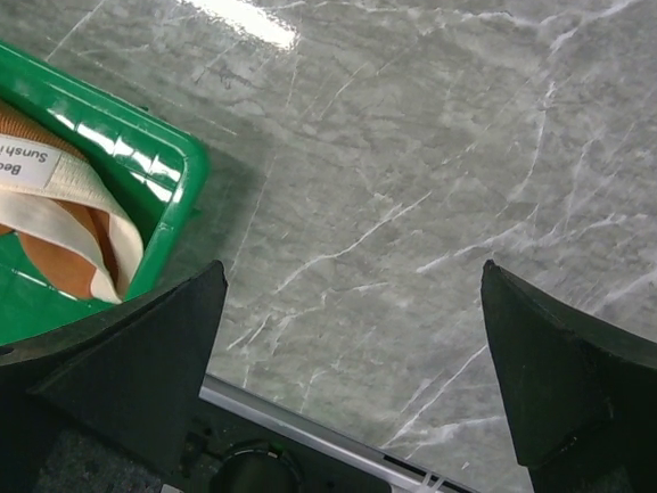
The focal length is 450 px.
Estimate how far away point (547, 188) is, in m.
0.31
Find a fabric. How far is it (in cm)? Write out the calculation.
Location: (80, 239)
Edges: (21, 242), (87, 162)
Apparent size = √((87 - 21)² + (242 - 162)²) = 104 px
Real size ≈ 6.5 cm
Depth = focal length × real size / apparent size = 450 × 6.5 / 104 = 28.1 cm
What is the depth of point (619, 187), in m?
0.32
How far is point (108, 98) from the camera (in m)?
0.24
